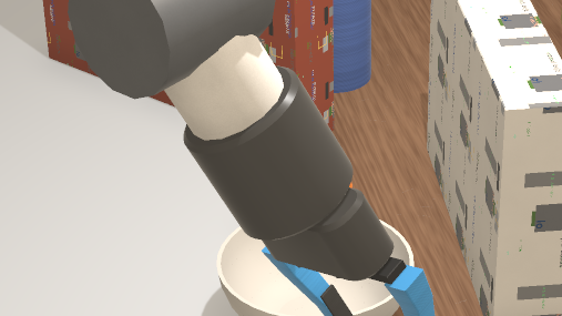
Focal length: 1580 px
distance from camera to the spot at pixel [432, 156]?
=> 1.33 meters.
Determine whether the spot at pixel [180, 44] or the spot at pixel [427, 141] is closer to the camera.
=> The spot at pixel [180, 44].
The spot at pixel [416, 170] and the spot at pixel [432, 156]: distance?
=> 0.02 meters.
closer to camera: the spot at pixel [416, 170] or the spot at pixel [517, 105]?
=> The spot at pixel [517, 105].
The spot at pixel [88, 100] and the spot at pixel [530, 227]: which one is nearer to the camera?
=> The spot at pixel [530, 227].
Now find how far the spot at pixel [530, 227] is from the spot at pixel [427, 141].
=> 0.28 meters.
